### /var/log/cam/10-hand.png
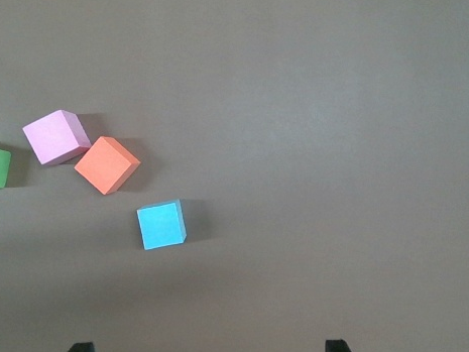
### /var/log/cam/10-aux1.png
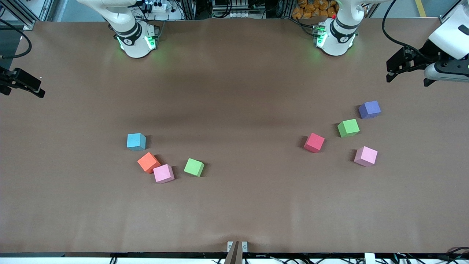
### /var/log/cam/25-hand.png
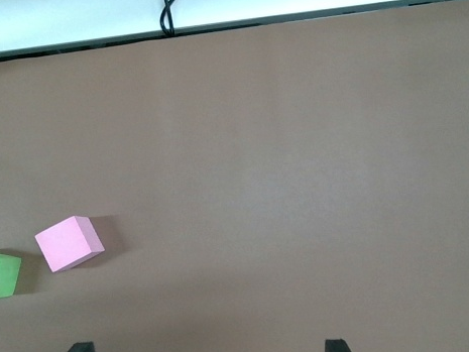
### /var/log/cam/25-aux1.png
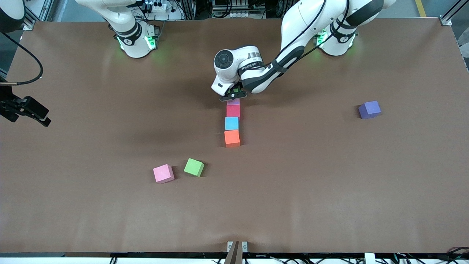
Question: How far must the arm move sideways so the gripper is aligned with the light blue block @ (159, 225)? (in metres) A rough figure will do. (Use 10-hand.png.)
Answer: I'd say 0.10 m to the left.

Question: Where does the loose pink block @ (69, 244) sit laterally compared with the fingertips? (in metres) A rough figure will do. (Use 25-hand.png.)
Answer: Approximately 0.22 m to the left.

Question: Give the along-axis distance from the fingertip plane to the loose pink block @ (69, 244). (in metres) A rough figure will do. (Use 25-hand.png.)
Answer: Roughly 0.39 m ahead of the tips.

